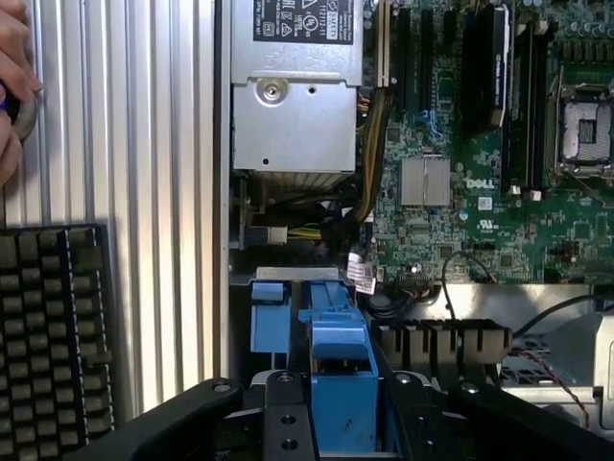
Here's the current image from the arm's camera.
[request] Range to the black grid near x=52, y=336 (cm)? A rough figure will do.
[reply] 32 cm from the camera.
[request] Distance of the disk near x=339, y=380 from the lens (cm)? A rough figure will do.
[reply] It's roughly 11 cm from the lens.
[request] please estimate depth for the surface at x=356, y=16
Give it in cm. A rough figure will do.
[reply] Maybe 19 cm.
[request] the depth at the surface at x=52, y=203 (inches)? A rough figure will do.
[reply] It's roughly 14 in from the lens.
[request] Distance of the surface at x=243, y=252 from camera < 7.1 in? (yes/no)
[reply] No.
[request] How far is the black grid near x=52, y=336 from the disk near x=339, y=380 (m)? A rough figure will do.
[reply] My estimate is 0.31 m.
